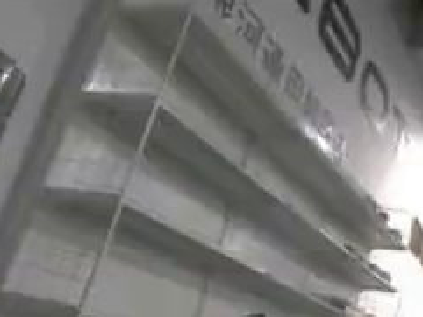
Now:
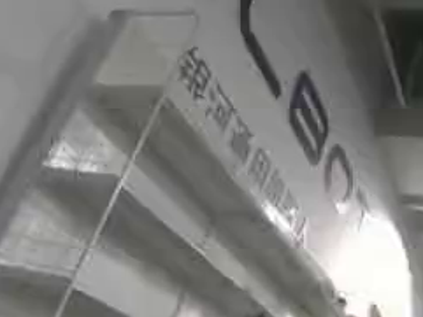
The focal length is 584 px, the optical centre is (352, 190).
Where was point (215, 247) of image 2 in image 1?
[255, 167]
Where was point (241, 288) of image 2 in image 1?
[284, 205]
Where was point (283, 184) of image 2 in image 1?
[319, 102]
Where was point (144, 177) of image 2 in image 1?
[181, 97]
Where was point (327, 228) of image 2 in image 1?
[365, 145]
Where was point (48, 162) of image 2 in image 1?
[87, 85]
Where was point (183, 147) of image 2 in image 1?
[216, 66]
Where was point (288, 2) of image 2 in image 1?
out of view
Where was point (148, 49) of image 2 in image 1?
out of view
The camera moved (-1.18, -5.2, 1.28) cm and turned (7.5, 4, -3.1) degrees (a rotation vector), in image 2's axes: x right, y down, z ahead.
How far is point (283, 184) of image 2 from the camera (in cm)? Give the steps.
Match in image 1: (319, 102)
Lens distortion: small
With the camera's turn undone = (319, 102) rotated by (-7.5, -4, 3.1) degrees = (281, 176)
Disparity in y = 176 − 184 = -8 px, too small to triangulate
Depth by eye ≈ 366.2 cm
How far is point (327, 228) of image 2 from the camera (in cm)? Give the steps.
Match in image 1: (365, 145)
Lens distortion: small
With the camera's turn undone = (365, 145) rotated by (-7.5, -4, 3.1) degrees = (325, 221)
Disparity in y = 221 − 228 = -7 px, too small to triangulate
Depth by eye ≈ 447.7 cm
